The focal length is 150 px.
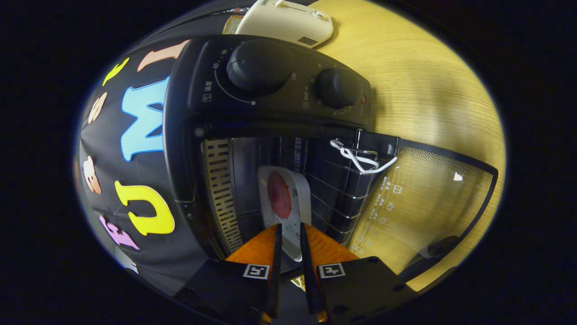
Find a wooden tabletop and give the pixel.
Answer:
(428, 85)

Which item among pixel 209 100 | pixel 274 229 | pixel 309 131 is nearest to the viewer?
pixel 209 100

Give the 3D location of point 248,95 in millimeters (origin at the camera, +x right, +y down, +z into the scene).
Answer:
(-24, -45, 69)

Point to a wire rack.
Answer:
[342, 190]

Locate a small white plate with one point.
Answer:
(293, 203)

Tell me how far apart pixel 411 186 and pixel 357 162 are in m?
0.084

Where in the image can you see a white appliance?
(288, 20)

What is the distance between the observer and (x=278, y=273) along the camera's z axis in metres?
0.063

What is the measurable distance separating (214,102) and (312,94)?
6.3 centimetres

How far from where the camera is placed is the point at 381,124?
5.84 inches

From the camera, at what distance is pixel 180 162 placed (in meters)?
0.062

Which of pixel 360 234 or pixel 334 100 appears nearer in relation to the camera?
pixel 334 100

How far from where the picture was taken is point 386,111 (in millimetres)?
138

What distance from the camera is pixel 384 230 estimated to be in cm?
14.8

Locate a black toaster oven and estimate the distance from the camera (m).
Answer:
(270,113), 0.081 m

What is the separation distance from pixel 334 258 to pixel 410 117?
0.555 feet

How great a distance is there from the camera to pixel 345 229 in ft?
0.487

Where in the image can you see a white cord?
[360,160]

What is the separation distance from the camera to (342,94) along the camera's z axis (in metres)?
0.085

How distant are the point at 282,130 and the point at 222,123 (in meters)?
0.039

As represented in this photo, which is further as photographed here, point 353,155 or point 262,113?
point 353,155

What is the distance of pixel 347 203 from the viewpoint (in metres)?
0.142

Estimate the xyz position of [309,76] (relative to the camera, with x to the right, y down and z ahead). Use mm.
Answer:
(11, -72, 81)
